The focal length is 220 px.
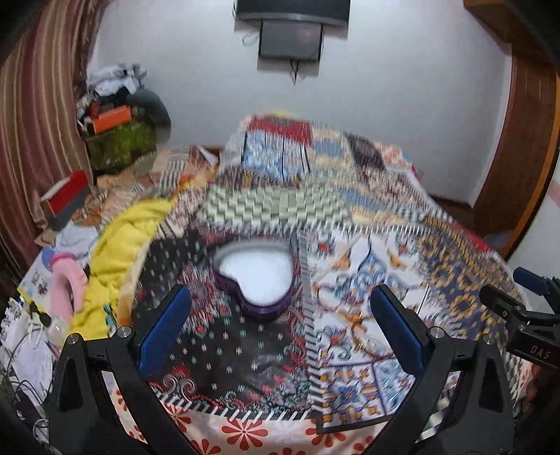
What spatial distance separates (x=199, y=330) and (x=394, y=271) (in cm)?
27.7

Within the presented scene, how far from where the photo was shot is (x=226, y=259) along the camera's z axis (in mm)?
258

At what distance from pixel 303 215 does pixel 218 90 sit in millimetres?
1406

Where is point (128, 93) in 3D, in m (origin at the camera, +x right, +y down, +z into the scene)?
(-1.015, -0.875, 0.955)

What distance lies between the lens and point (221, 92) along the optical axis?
127.5 centimetres

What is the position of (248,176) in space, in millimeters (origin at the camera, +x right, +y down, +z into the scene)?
(-87, -132, 562)

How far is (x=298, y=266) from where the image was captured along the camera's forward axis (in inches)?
11.37

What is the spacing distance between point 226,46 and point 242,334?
1623 mm

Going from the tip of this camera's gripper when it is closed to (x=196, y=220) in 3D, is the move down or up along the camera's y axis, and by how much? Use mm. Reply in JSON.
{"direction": "up", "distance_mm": 43}

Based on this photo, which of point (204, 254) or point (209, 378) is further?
point (204, 254)

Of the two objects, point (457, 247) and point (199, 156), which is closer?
point (457, 247)

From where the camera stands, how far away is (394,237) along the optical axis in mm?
319

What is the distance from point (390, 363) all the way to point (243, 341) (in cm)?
16.2

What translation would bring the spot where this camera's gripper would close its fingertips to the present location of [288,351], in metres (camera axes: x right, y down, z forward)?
(0.007, 0.091, 0.058)

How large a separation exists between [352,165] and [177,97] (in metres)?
1.396

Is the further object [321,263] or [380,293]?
[321,263]

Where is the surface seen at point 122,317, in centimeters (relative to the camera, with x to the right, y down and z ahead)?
(-23.1, 13.4, 22.9)

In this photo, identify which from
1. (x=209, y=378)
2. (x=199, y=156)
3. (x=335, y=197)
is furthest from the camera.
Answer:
(x=199, y=156)

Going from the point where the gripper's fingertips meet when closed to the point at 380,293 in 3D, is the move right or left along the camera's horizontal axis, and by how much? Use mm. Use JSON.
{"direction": "right", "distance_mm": 51}

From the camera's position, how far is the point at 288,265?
26.1 centimetres

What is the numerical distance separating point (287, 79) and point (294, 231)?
1.343 m

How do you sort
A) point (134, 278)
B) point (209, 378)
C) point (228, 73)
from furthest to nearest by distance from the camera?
point (228, 73), point (134, 278), point (209, 378)

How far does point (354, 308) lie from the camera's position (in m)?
0.240

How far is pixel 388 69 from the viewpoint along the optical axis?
1.082 metres

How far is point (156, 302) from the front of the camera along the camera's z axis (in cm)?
23.6

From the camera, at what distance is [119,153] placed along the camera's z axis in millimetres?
1085

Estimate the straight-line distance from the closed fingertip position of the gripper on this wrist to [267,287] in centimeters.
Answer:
10.6
